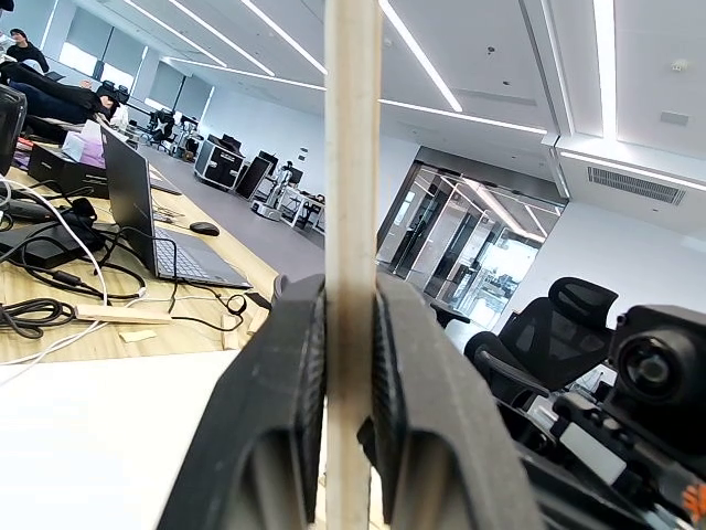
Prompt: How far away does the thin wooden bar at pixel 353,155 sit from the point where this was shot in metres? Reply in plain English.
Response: Looks like 0.074 m.

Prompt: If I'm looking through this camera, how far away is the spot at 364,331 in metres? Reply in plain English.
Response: Looks like 0.081 m.

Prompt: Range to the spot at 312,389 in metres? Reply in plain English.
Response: Depth: 0.060 m.

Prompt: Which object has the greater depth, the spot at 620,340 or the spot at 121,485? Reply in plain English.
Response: The spot at 121,485 is further.

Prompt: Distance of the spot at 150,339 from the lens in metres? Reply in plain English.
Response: It's 0.518 m away.

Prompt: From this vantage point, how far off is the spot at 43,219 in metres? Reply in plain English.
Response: I'd estimate 0.678 m.

